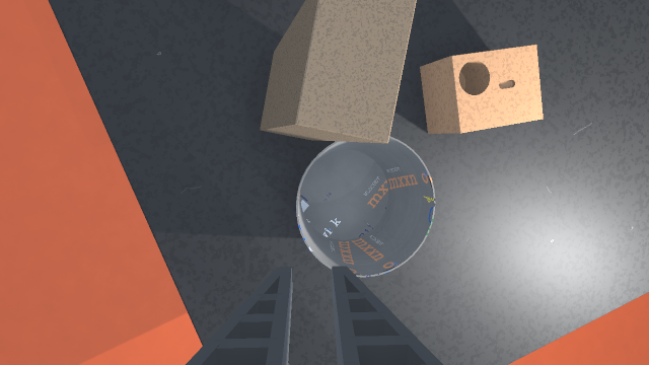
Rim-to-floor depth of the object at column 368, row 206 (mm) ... 85
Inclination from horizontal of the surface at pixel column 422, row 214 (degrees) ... 80
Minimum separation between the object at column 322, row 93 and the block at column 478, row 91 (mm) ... 118
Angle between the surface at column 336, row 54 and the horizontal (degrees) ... 0
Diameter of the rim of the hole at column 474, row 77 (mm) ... 36
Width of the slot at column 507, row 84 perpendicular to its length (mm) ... 8
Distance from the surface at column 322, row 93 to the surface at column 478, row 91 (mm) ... 288
